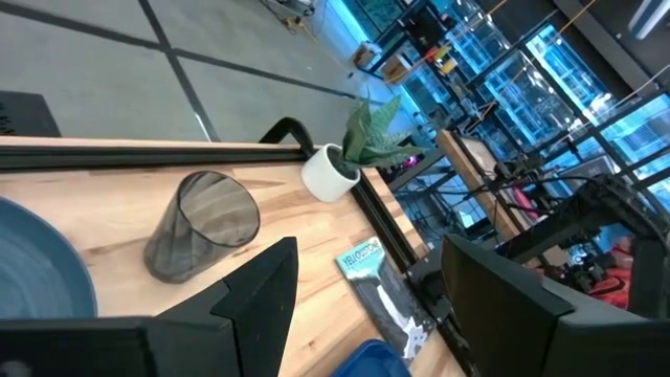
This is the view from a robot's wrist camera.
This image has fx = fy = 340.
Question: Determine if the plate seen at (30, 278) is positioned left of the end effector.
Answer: yes

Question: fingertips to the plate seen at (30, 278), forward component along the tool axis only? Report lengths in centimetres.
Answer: 14.3 cm

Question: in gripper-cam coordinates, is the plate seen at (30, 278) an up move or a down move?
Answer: down

